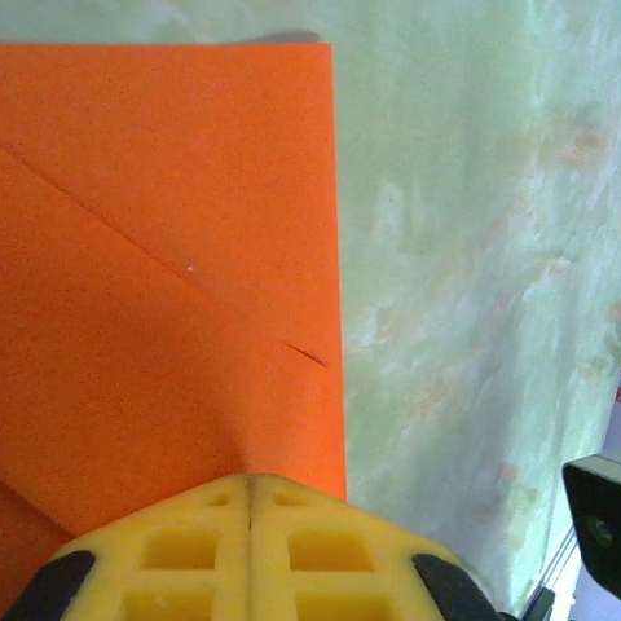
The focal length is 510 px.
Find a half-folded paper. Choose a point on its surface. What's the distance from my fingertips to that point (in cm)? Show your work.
Where the fingertips would meet: pixel (250, 469), depth ~ 9.5 cm
Half-folded paper: pixel (91, 259), depth ~ 6.3 cm
Forward = object depth - fingertip depth = 6.3 - 9.5 = -3.2 cm
Right of the fingertips ~ -2.0 cm
Down from the fingertips ~ -3.6 cm
Total distance = sqrt(forward**2 + right**2 + down**2) = sqrt((-3.2)**2 + (-2.0)**2 + (-3.6)**2) = 5.2 cm
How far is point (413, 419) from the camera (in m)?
0.147
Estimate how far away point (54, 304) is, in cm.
6.1
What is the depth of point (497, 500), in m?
0.242
